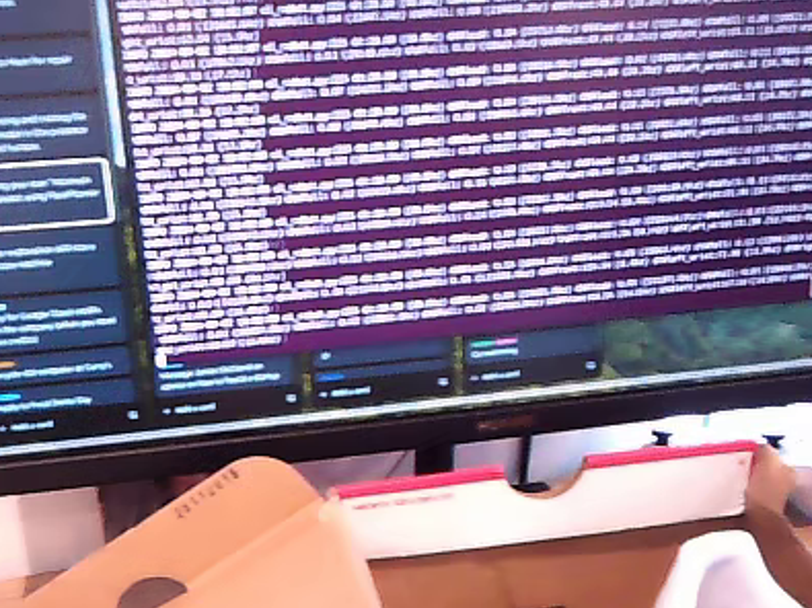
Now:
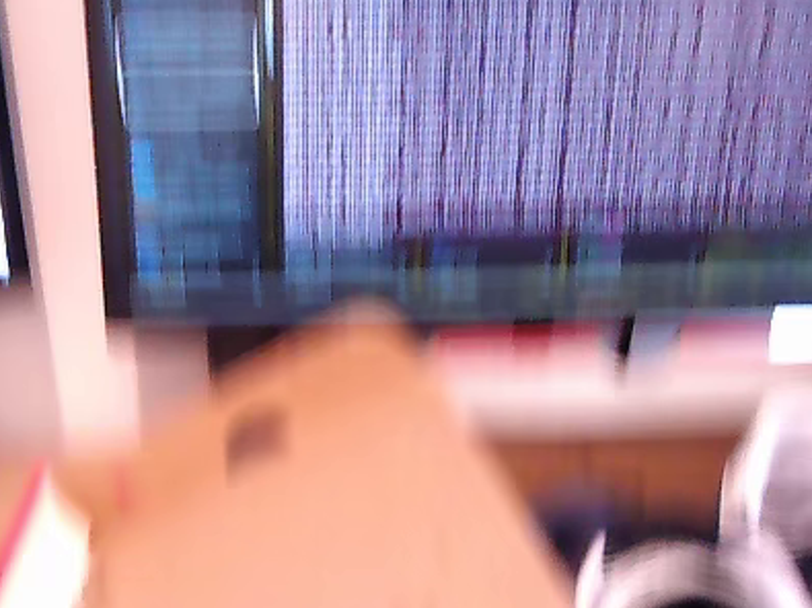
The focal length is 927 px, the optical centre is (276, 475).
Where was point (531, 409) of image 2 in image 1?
[443, 539]
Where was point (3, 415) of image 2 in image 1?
out of view
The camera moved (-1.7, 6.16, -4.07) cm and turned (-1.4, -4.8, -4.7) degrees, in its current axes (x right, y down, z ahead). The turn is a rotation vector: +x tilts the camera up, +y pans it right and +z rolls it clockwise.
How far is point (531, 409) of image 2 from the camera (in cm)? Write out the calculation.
Match in image 1: (443, 539)
Lens distortion: small
Corrected for the turn = (443, 539) rotated by (1.4, 4.8, 4.7) degrees = (519, 534)
Shift in y = 534 - 409 = 125 px
Pixels from centre = 534 - 475 = 59 px
Depth = (focal length × move down - pixels from centre × move ahead) / shift = (927 × 6.16 - 59 × (-4.07)) / 125 = (5710.32 - (-240.13)) / 125 = 5950.45 / 125 = 47.6 cm
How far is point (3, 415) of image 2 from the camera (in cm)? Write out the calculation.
Match in image 1: out of view, so can't triangulate
Depth by eye ≈ 62.8 cm
